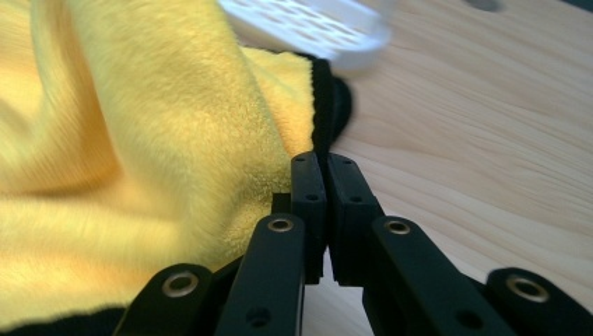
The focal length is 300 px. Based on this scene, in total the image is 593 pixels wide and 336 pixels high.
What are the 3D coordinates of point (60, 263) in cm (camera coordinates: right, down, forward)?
(-8.0, 3.2, 10.2)

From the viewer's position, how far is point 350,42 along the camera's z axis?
0.723 ft

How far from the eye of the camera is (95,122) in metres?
0.128

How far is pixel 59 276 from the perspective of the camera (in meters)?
0.101

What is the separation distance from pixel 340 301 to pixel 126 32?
0.127m

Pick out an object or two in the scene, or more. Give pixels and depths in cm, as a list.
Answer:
- cloth [140,139]: 9.9 cm

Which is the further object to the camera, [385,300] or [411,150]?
[411,150]

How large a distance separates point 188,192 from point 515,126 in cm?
22.6

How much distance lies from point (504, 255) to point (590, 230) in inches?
2.49

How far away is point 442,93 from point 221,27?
0.181m

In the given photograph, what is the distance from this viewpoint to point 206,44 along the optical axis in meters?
0.095

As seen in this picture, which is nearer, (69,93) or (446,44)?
(69,93)

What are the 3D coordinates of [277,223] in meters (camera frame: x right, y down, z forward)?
(-0.004, 0.013, 0.073)

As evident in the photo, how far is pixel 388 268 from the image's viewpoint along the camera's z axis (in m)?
0.061

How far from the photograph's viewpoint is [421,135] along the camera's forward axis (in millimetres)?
194

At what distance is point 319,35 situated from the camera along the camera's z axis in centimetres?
22.0

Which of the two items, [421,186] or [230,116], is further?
[421,186]

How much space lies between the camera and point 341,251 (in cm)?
7.8
